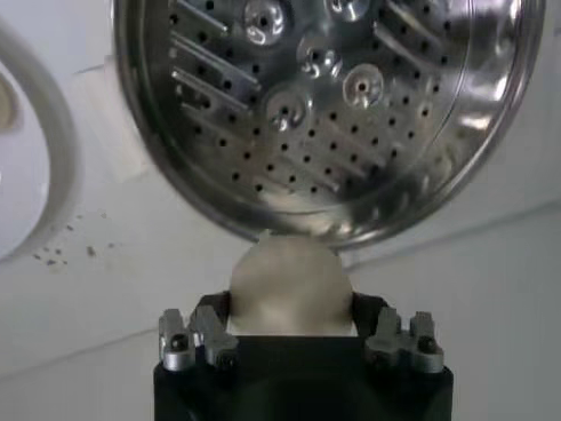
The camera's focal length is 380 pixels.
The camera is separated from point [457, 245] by 23 in.
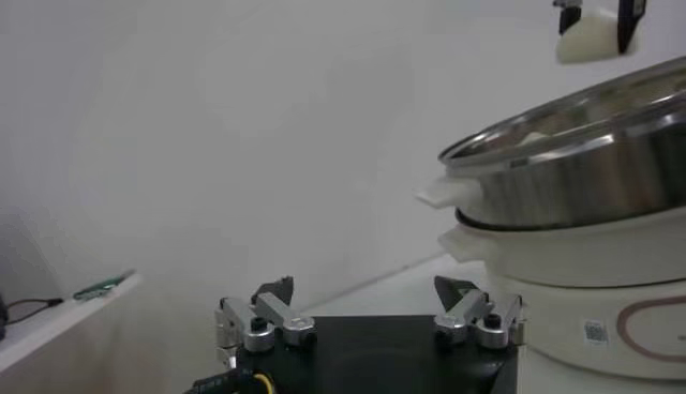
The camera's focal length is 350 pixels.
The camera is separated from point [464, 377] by 5 in.
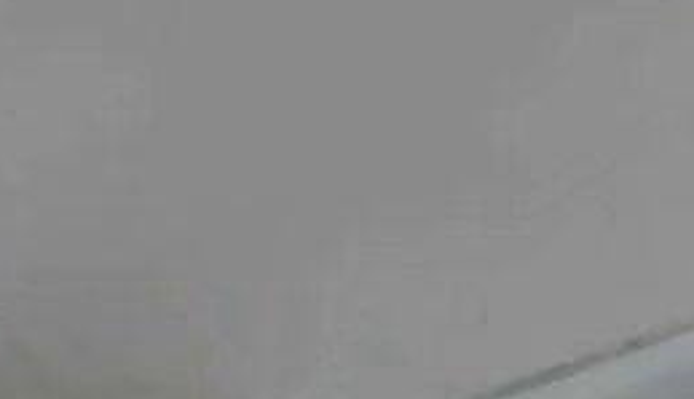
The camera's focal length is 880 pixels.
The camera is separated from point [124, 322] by 28 in.
